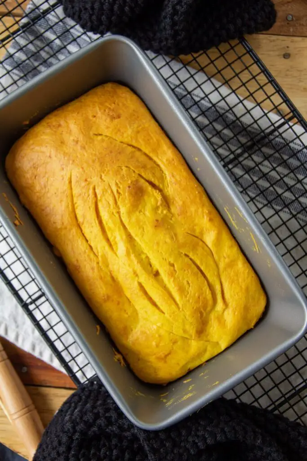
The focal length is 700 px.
| the baked bread loaf at <137, 232> camera distance | 48cm |
| depth of the point at <160, 236> | 48cm |
| distance from camera to the point at <159, 342> | 48cm |
